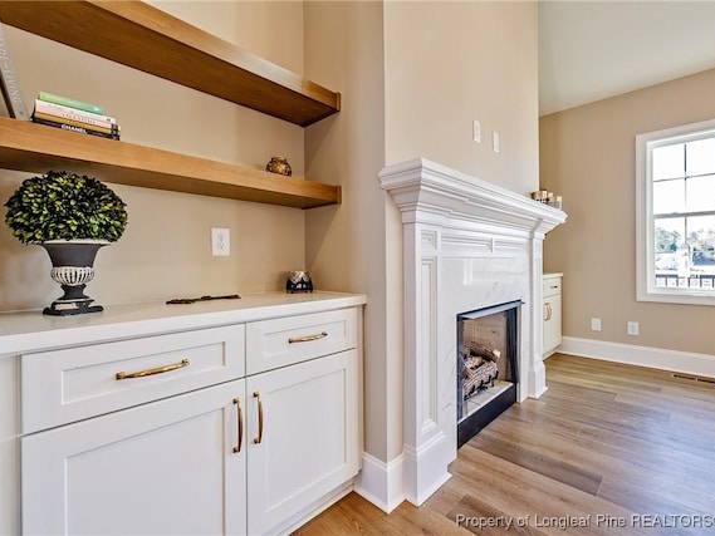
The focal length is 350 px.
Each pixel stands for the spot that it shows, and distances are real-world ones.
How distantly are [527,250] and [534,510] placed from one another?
5.51 feet

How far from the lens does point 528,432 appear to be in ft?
6.60

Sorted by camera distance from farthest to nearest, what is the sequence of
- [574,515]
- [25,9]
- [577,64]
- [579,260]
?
1. [579,260]
2. [577,64]
3. [574,515]
4. [25,9]

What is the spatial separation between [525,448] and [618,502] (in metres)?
0.46

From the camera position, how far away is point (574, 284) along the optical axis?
12.0 feet

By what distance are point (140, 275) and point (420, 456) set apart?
1.33m

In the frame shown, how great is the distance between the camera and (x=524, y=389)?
8.14 ft

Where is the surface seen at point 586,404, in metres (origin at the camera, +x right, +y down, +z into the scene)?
(1.58, 0.95, 2.37)

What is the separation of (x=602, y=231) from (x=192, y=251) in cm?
377

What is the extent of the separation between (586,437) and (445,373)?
1.01 meters

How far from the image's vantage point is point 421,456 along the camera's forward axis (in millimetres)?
1467

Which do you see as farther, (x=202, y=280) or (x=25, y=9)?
(x=202, y=280)

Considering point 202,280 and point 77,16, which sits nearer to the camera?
point 77,16

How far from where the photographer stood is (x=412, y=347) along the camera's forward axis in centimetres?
147

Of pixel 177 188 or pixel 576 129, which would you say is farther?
pixel 576 129

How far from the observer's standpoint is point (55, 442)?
799 millimetres

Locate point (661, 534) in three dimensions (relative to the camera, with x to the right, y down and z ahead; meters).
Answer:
(1.11, 0.97, 1.25)

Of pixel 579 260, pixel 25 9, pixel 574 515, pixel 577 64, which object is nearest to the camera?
pixel 25 9

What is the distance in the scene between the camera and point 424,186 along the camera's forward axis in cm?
133

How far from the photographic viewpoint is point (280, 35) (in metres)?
1.74

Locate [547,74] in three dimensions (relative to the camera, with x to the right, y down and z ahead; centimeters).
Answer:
(177, -180, 320)

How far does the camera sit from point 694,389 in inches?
103

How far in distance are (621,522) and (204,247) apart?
197 cm
